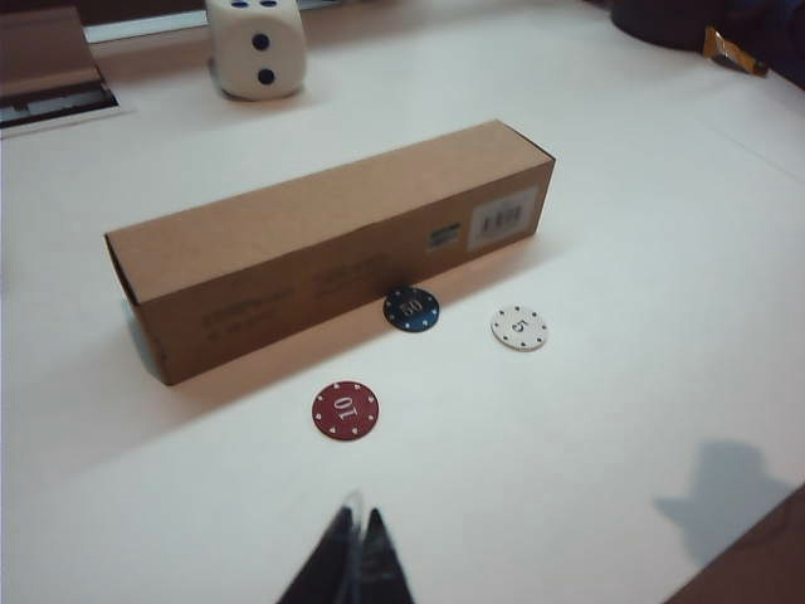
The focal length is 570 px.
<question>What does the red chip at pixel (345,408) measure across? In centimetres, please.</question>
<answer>3.8 cm.</answer>
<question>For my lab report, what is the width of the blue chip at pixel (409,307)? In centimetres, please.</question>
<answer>3.7 cm.</answer>
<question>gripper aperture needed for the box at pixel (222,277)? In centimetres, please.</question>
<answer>8.9 cm.</answer>
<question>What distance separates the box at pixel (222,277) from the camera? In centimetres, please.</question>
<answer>30.7 cm.</answer>
